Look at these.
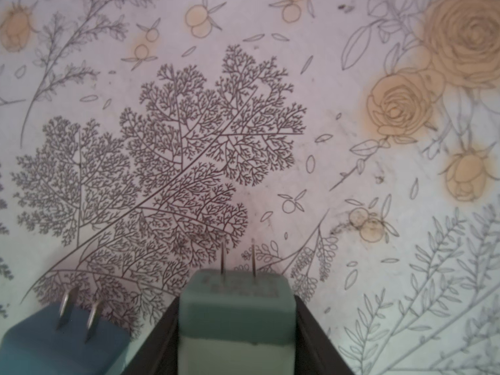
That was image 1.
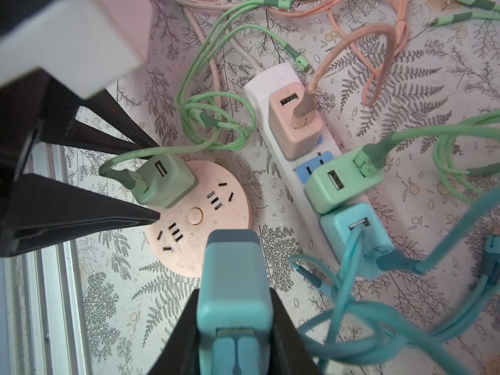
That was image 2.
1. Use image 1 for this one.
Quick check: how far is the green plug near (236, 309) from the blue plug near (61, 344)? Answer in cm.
The actual distance between the green plug near (236, 309) and the blue plug near (61, 344) is close to 7.2 centimeters.
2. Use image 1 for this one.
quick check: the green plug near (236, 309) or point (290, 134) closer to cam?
Of the green plug near (236, 309) and point (290, 134), nearest the camera position is the green plug near (236, 309).
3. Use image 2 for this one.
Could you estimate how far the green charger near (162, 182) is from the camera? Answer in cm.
In camera coordinates, the green charger near (162, 182) has a depth of 15.3 centimeters.
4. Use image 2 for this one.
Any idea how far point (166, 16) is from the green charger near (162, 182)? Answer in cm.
From point (166, 16) to the green charger near (162, 182) it is 23.7 centimeters.
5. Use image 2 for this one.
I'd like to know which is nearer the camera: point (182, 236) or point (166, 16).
Of point (166, 16) and point (182, 236), the one nearer the lens is point (182, 236).
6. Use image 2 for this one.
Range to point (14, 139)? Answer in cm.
Measured from the camera, point (14, 139) is 7.9 centimeters away.
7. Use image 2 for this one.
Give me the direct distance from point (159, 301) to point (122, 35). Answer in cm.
The estimated distance from point (122, 35) to point (159, 301) is 22.6 centimeters.
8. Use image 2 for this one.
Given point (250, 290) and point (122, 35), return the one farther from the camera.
Looking at point (250, 290) and point (122, 35), the one further back is point (250, 290).
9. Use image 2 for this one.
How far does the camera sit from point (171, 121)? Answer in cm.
The distance from the camera to point (171, 121) is 24.0 centimeters.
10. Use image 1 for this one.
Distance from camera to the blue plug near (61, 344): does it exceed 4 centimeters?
Yes
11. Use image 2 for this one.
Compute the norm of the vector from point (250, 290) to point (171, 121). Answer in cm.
A straight line from point (250, 290) to point (171, 121) would be 21.8 centimeters long.
